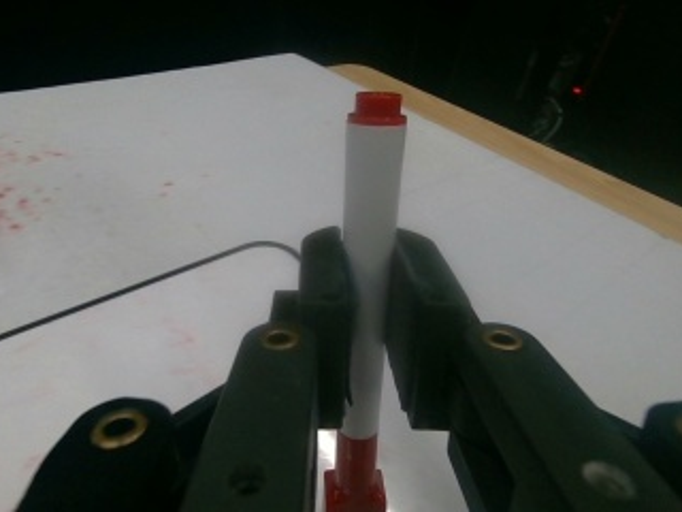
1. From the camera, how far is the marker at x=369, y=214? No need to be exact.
The camera is separated from the marker at x=369, y=214 by 90 millimeters.
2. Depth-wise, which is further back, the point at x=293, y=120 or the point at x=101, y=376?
Between the point at x=293, y=120 and the point at x=101, y=376, the object deeper in the scene is the point at x=293, y=120.
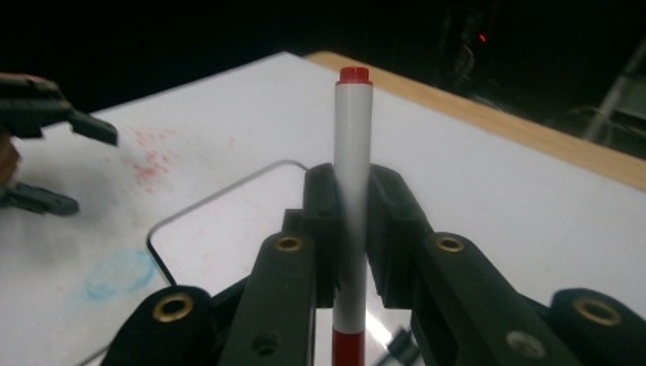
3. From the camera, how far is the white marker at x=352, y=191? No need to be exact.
The camera is separated from the white marker at x=352, y=191 by 94 millimeters.
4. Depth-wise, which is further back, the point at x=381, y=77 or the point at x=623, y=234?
Between the point at x=381, y=77 and the point at x=623, y=234, the object deeper in the scene is the point at x=381, y=77.
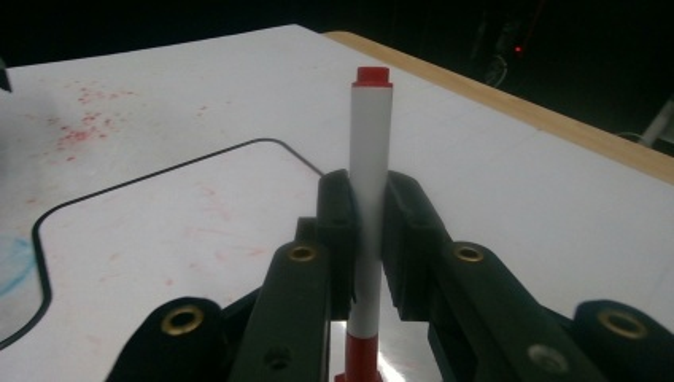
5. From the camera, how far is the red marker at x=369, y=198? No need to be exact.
The camera is separated from the red marker at x=369, y=198 by 94 millimeters.
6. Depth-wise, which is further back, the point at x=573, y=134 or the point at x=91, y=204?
Between the point at x=573, y=134 and the point at x=91, y=204, the object deeper in the scene is the point at x=573, y=134.
